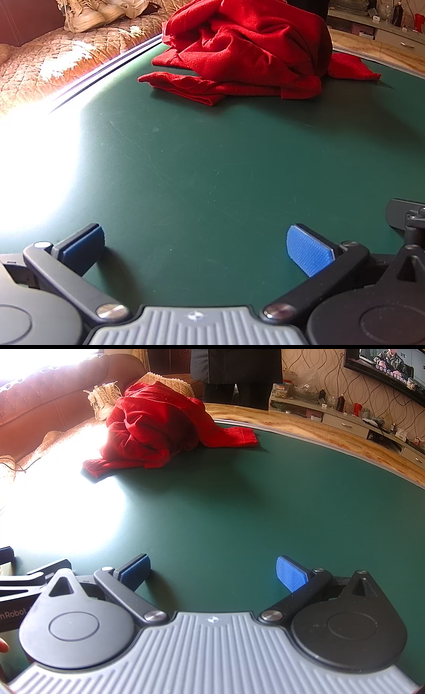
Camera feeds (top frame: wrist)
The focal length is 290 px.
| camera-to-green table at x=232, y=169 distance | 21.4 cm |
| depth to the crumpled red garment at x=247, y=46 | 25.2 cm |
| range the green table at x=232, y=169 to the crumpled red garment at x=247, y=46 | 12.3 cm |
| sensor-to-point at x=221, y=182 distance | 20.4 cm |
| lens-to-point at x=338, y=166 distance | 21.9 cm |
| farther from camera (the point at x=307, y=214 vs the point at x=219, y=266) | The point at x=307, y=214 |
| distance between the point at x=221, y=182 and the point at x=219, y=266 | 6.8 cm |
